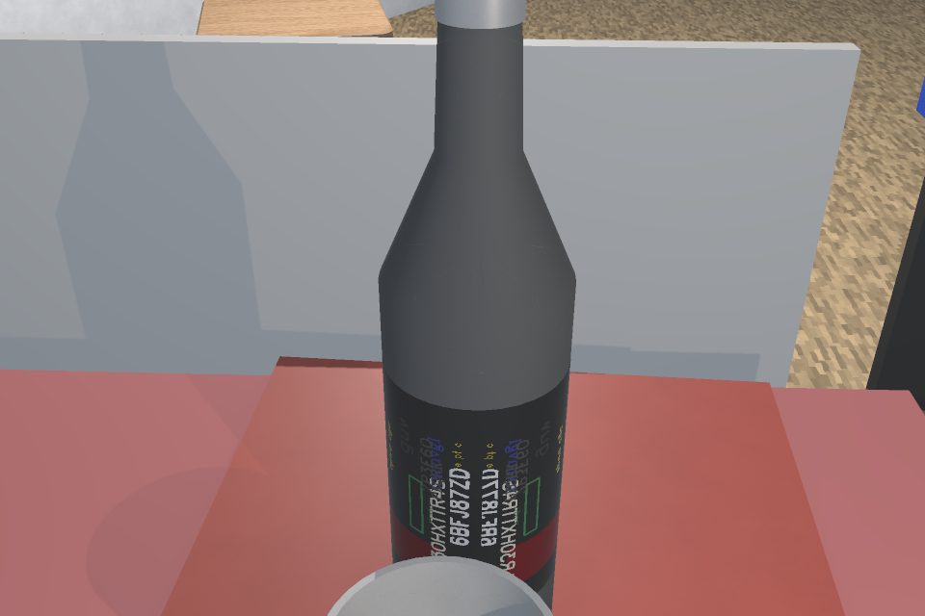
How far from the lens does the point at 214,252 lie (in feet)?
2.800

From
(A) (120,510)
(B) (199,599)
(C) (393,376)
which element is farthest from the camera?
(A) (120,510)

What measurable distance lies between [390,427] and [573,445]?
21.1 centimetres

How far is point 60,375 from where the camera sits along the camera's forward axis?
62.6 centimetres

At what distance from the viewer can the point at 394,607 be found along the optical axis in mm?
343

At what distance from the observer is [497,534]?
1.249 feet

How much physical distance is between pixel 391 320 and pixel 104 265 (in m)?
0.602

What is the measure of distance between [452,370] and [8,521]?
12.27 inches

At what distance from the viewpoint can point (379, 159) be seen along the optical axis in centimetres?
80.0

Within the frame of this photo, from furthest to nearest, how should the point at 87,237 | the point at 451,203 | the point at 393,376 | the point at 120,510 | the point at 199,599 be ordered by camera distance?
1. the point at 87,237
2. the point at 120,510
3. the point at 199,599
4. the point at 393,376
5. the point at 451,203

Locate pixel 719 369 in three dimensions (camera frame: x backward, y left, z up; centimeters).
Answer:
(-89.9, -24.6, -5.9)

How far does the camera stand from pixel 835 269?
6.927 feet

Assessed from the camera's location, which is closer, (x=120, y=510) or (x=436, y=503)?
(x=436, y=503)

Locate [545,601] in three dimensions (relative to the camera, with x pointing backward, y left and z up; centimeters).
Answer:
(-42.7, -3.8, -13.4)

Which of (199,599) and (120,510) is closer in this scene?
(199,599)

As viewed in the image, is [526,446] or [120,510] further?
[120,510]

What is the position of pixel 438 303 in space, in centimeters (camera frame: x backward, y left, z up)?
(-33.0, 0.8, 0.2)

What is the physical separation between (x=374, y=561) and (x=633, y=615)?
0.133 meters

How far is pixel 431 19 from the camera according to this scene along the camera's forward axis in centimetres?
400.5

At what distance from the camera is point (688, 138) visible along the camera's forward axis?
78.0 centimetres

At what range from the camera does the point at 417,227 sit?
33.4cm

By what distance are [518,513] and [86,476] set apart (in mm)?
289

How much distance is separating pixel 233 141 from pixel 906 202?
2.111m
